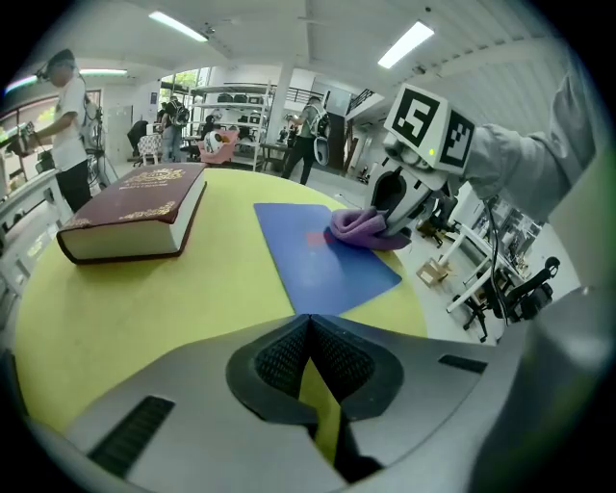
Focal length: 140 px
Input: Distance from the surface at (256, 208) to the surface at (245, 234)?
A: 7.6 cm
B: 23.9 cm
C: 13.5 cm
D: 4.3 cm
Output: A: 7.6 cm
Input: How far is it from the surface at (329, 222) over to the surface at (347, 269)?
A: 11.0 cm
B: 23.1 cm
Output: A: 11.0 cm
Input: As seen in the photo, which lies farther from the camera: the surface at (256, 208) or the surface at (347, 269)?
A: the surface at (347, 269)
B: the surface at (256, 208)
Output: B: the surface at (256, 208)
Input: Does the camera see the surface at (245, 234) at a greater distance than the surface at (192, 164)?
A: Yes
B: No
Output: B: No
Input: Which is nearer to us in this shot, the surface at (442, 220) or the surface at (236, 295)?
A: the surface at (236, 295)
B: the surface at (442, 220)
Output: A: the surface at (236, 295)
Input: please estimate depth for the surface at (329, 222)
A: 47.3 cm
B: 26.1 cm
Output: B: 26.1 cm
